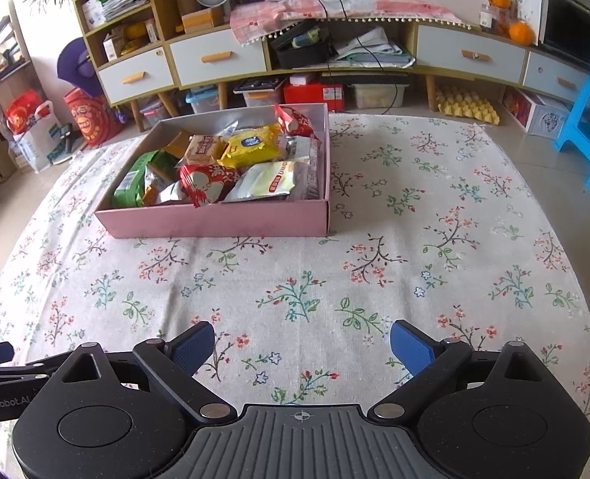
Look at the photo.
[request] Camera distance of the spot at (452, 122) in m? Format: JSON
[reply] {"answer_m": 0.390}
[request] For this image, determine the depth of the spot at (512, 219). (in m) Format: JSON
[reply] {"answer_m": 0.256}
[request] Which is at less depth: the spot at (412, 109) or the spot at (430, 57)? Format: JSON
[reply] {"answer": "spot at (430, 57)"}
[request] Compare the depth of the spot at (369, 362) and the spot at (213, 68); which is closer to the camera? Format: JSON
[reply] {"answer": "spot at (369, 362)"}
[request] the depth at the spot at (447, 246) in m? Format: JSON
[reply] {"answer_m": 0.245}
